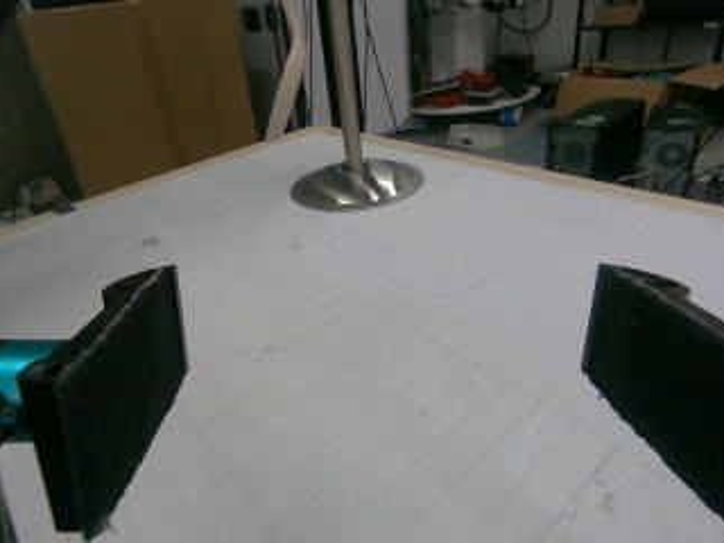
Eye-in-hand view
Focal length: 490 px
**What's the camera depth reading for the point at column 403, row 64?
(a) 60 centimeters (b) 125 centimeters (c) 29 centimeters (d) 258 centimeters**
(d) 258 centimeters

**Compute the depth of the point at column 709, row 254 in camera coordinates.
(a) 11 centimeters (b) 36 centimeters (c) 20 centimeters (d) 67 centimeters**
(b) 36 centimeters

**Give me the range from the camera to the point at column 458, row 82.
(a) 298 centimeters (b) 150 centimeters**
(a) 298 centimeters

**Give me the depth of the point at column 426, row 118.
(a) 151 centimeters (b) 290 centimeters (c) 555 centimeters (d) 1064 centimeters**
(b) 290 centimeters

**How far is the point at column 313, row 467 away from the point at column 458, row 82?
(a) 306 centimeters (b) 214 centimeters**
(a) 306 centimeters

